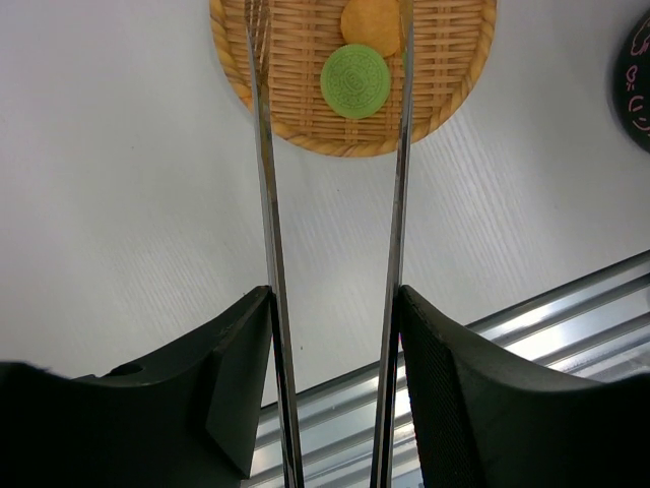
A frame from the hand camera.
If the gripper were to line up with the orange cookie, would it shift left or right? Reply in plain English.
Right, as far as I can tell.
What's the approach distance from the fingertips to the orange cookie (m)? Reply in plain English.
About 0.188 m, forward only.
